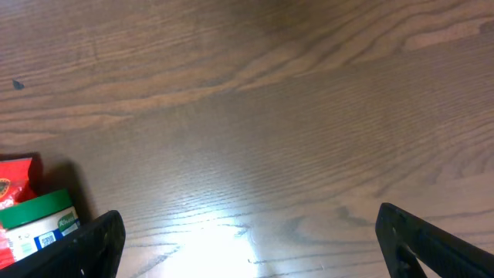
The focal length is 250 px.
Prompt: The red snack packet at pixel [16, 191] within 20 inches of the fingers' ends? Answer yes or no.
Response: yes

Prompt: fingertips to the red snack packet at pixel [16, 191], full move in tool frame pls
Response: 11.1 inches to the left, 4.6 inches down, 6.9 inches forward

